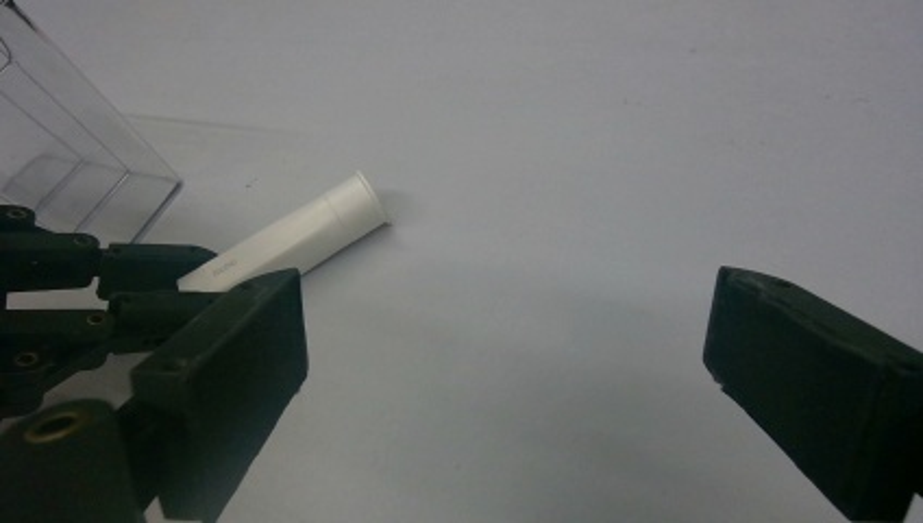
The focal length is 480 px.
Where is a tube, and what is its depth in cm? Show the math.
Location: (316, 229)
Endpoints: (214, 291), (377, 196)
Apparent size = √((377 − 214)² + (291 − 196)²) = 189 px
True size ≈ 7.5 cm
Depth = focal length × true size / apparent size = 480 × 7.5 / 189 = 19.0 cm
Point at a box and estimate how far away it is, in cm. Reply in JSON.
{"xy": [68, 164], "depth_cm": 21.8}
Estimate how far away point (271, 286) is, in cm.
8.6
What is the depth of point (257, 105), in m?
0.284
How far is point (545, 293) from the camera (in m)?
0.180
